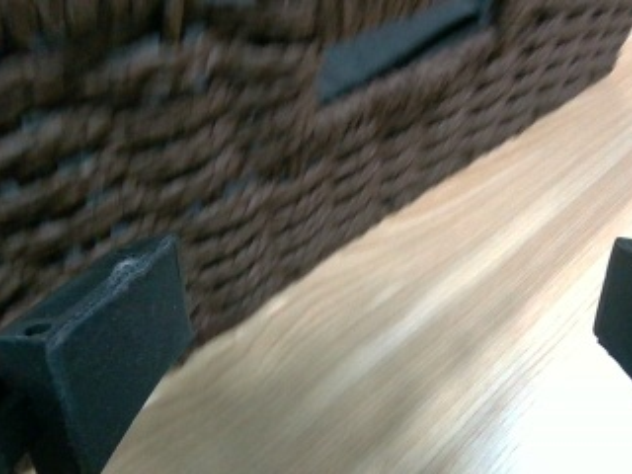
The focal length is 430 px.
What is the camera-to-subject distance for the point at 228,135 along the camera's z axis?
106mm

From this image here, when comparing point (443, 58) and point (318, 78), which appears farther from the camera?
point (443, 58)

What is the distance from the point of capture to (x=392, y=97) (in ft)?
0.443

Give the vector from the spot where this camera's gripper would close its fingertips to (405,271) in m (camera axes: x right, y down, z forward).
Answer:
(0.017, 0.006, 0.057)

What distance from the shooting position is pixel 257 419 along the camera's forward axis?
13.9 centimetres

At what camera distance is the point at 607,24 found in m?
0.196

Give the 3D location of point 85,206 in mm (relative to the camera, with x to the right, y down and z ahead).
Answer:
(-49, -7, 95)

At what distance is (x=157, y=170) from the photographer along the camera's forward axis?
0.330 feet

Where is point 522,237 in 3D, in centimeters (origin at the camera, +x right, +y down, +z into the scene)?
(8.8, 0.0, 17.5)

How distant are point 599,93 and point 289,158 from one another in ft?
0.687

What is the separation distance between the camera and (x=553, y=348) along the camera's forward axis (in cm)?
14.6

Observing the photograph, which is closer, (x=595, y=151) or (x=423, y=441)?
(x=423, y=441)

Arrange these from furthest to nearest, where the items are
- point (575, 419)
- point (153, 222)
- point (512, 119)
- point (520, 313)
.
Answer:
point (512, 119)
point (520, 313)
point (575, 419)
point (153, 222)

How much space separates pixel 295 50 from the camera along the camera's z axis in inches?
4.04

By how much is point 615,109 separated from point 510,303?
147 millimetres

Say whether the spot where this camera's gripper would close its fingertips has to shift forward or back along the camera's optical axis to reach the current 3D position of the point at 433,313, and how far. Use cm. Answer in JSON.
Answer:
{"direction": "forward", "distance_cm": 4.5}

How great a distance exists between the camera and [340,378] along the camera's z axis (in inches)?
5.73

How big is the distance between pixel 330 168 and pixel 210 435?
93mm

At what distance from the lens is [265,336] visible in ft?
0.513

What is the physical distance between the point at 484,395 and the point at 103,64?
139 millimetres

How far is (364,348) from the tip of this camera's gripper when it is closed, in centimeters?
5.1

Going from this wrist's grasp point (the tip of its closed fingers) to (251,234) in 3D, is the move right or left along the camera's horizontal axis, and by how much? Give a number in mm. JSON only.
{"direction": "left", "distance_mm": 39}

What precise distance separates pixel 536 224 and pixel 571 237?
1.5cm

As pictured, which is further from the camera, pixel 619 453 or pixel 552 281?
pixel 552 281

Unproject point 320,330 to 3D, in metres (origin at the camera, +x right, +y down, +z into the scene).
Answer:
(0.002, 0.034, 0.156)

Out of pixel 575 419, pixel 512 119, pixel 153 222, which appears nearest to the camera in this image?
pixel 153 222
